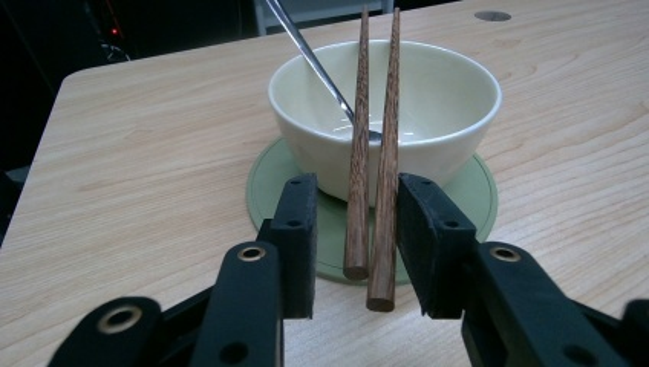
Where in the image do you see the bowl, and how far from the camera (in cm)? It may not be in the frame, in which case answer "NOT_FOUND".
(450, 115), 20.6 cm
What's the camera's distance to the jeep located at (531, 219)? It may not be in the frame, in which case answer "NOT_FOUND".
NOT_FOUND
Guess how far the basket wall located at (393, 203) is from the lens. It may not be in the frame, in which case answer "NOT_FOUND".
NOT_FOUND
